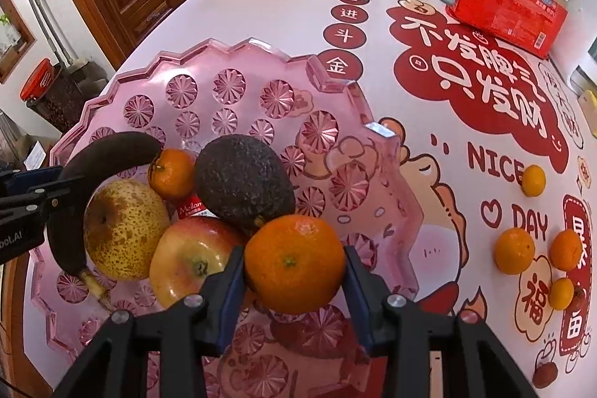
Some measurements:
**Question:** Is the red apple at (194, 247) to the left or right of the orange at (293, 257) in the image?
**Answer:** Left

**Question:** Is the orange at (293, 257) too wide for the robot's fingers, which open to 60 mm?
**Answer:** Nope

